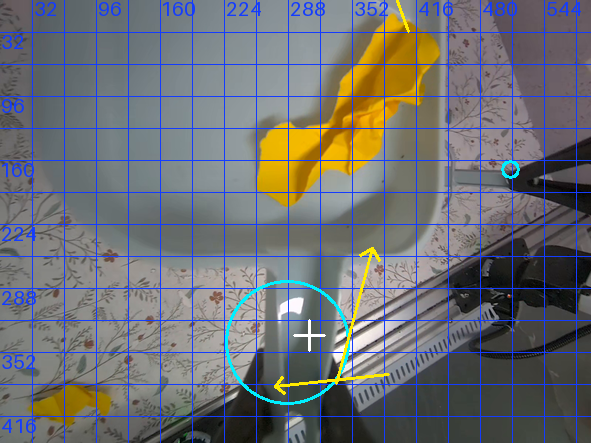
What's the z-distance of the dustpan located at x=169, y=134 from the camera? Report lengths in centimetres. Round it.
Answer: 8 cm
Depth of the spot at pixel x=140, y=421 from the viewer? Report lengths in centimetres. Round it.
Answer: 36 cm
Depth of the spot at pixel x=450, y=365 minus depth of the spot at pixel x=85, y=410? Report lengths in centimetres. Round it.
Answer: 14 cm
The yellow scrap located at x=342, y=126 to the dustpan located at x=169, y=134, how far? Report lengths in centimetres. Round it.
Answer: 7 cm
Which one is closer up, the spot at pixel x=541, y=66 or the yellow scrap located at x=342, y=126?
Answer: The yellow scrap located at x=342, y=126
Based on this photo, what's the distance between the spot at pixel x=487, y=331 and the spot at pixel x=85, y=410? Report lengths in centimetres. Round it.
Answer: 69 cm
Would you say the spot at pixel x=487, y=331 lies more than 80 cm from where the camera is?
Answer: Nope
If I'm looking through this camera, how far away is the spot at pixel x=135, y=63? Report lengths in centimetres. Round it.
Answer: 8 cm
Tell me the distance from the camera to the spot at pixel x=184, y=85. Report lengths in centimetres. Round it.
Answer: 9 cm
